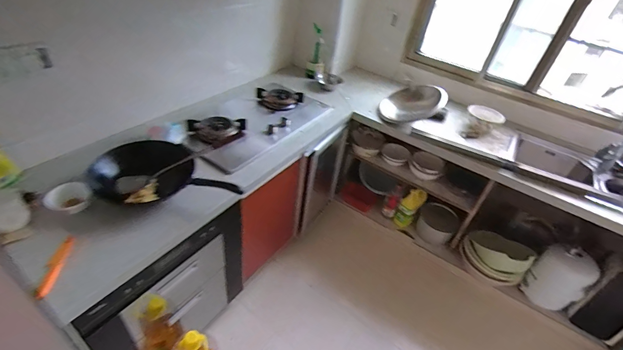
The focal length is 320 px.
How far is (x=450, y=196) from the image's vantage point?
174.2 cm

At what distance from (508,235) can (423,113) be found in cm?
81.9

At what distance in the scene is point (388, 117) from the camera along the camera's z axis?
1.587 m

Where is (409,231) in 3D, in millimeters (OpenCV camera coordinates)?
(580, 336, 1886)

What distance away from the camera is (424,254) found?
1825mm

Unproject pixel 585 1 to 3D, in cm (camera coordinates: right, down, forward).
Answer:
(122.7, -77.9, 142.6)

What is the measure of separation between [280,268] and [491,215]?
1159mm

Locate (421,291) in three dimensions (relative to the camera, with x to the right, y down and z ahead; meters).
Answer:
(0.605, 0.646, 1.760)

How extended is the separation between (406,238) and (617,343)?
3.242 feet

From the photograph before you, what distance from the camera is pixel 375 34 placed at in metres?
2.097

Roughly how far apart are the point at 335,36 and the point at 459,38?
2.279 ft

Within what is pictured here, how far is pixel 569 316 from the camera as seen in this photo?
1494mm

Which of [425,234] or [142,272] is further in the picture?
[425,234]

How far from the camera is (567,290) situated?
1.486m

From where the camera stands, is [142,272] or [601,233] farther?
[601,233]

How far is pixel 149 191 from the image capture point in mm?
1015

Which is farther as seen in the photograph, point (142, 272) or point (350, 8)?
point (350, 8)

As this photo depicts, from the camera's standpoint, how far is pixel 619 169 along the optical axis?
1.517 m

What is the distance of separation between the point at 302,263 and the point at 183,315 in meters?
0.663

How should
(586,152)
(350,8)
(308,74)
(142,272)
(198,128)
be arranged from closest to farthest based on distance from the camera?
(142,272) → (198,128) → (586,152) → (350,8) → (308,74)

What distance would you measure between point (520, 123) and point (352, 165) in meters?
0.974

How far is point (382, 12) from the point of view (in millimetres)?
2019

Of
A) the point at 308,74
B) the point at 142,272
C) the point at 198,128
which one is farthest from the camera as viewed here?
the point at 308,74
